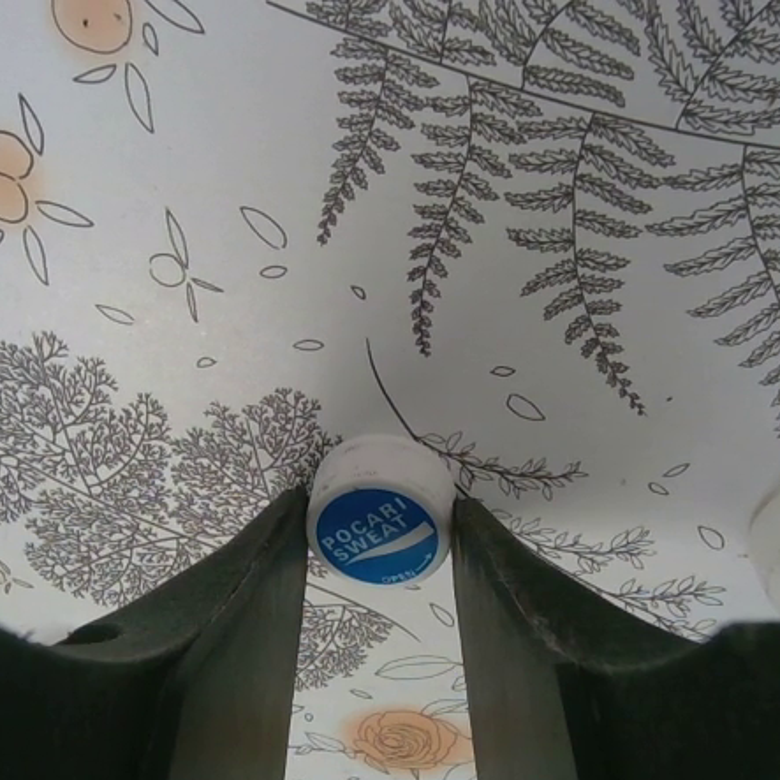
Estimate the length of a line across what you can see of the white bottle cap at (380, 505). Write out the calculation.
True size ≈ 3.1 cm
Endpoints: (374, 584), (386, 435)
Apparent size = sqrt((386 - 374)^2 + (584 - 435)^2) = 149 px
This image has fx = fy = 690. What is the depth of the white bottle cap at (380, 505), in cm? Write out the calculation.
Distance = focal length * true size / apparent size = 690 * 3.1 / 149 = 14.4 cm
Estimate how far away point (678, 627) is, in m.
0.161
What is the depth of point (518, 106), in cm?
10.9
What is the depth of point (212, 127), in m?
0.115
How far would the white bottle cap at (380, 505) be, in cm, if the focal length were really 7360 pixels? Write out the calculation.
Distance = focal length * true size / apparent size = 7360 * 3.1 / 149 = 153.1 cm
